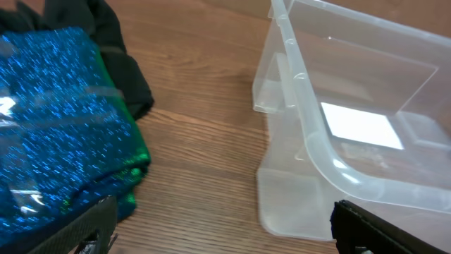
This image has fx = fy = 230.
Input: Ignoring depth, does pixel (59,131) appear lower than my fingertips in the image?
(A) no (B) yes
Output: (A) no
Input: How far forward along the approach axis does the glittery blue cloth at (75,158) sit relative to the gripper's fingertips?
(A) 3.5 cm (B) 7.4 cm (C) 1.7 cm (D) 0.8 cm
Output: (B) 7.4 cm
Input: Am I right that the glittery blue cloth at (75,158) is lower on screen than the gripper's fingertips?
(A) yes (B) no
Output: (B) no
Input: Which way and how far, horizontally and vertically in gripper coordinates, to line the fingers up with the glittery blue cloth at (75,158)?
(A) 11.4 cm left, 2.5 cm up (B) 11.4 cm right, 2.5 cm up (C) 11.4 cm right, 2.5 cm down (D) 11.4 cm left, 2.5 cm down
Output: (D) 11.4 cm left, 2.5 cm down
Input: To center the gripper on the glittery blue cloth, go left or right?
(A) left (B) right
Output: (A) left
